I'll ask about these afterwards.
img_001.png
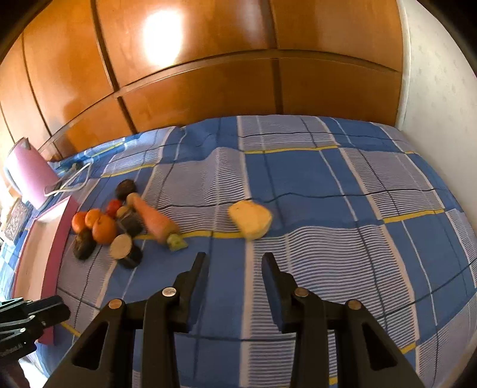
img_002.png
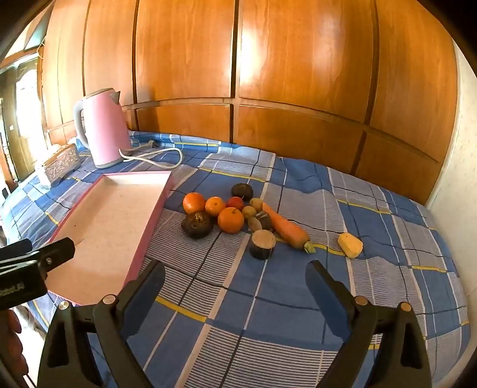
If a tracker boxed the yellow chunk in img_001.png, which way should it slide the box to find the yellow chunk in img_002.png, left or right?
right
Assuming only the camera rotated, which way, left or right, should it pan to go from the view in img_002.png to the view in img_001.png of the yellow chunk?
right
